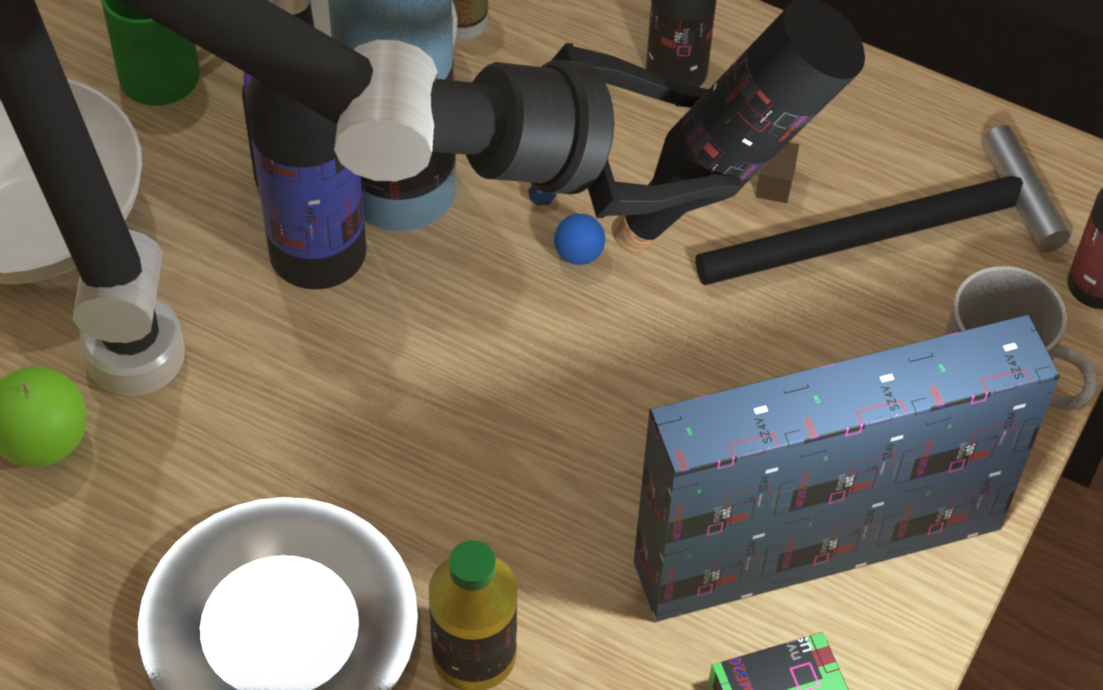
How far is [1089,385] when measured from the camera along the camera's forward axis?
5.187 feet

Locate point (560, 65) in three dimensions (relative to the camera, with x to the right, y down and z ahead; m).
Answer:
(0.006, -0.171, 1.347)

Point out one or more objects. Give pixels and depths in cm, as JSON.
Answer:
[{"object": "bottle", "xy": [473, 617], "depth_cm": 143.1}, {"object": "block", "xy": [778, 175], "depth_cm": 172.9}]

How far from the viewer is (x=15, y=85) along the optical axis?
53.91 inches

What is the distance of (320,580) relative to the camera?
1.552 meters

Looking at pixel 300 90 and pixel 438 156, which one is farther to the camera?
pixel 438 156

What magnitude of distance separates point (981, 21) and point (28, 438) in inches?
42.50

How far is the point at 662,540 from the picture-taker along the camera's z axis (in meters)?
1.456

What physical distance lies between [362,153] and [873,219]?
56.3 centimetres

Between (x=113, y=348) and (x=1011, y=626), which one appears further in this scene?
(x=1011, y=626)

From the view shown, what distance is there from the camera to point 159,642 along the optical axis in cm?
151.4

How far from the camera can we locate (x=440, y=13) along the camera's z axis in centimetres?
155.2

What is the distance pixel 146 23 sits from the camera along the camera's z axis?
5.626ft

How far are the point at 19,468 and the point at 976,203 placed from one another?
29.81 inches

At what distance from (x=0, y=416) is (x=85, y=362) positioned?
3.88 inches

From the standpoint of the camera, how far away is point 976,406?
1.422 metres

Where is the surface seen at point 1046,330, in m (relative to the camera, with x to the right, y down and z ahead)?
(0.362, -0.010, 1.613)

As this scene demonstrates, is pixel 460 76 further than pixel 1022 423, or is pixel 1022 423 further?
pixel 460 76
